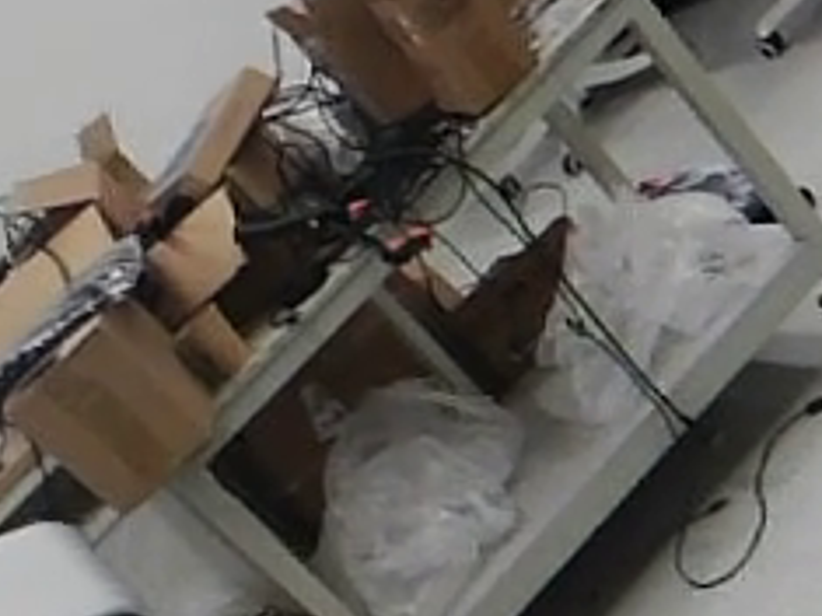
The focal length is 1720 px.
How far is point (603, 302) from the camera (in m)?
2.82
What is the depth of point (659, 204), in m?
2.89
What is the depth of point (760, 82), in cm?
417.9
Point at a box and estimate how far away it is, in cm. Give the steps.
Location: (113, 407)
Endpoints: (63, 350), (179, 467)
Span in pixels = √((179 − 63)² + (467 − 350)²) = 165 px
True span ≈ 20.7 cm
Depth = focal length × true span ÷ span in pixels = 1720 × 20.7 ÷ 165 = 215.8 cm
